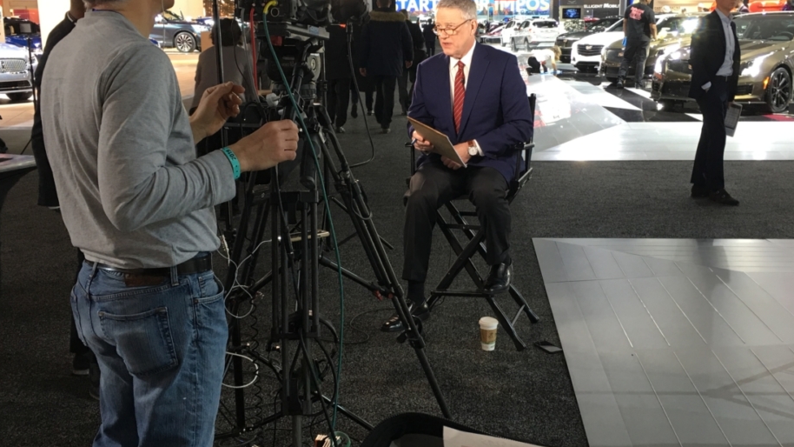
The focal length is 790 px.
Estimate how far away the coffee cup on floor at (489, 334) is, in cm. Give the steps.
Endpoints: (488, 316), (488, 351)
Real size ≈ 14.5 cm
Size in the image = 351 - 316 = 35 px
Depth = focal length · real size / size in the image = 790 · 14.5 / 35 = 327.3 cm
